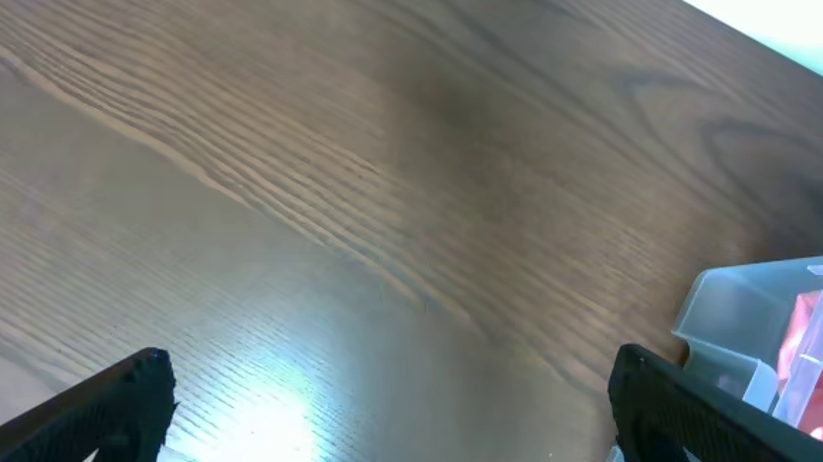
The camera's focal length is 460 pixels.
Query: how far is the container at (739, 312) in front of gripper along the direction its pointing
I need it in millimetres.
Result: 227
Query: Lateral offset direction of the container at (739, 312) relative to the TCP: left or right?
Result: right
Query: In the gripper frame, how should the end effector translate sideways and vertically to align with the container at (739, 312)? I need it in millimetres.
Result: 293 right; 168 down
